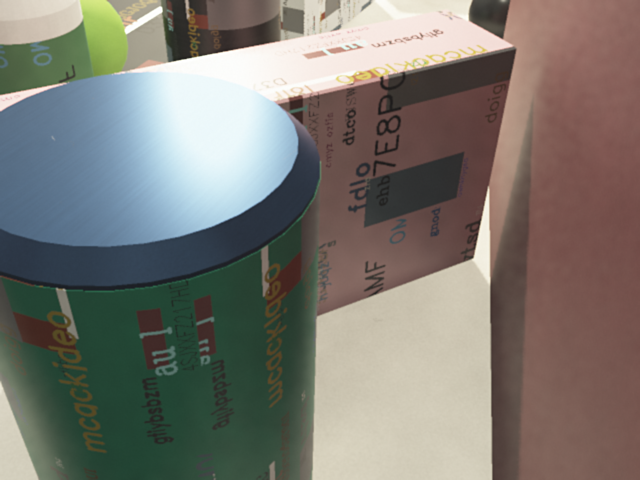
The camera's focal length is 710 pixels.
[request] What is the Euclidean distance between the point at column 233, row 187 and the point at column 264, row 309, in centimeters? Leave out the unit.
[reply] 2.1
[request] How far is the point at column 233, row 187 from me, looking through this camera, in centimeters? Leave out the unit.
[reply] 11.4
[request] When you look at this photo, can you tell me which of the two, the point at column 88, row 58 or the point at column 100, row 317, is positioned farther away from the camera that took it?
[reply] point at column 88, row 58
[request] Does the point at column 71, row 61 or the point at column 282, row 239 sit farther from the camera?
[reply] point at column 71, row 61
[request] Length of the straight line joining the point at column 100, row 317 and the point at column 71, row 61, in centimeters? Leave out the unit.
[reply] 24.8
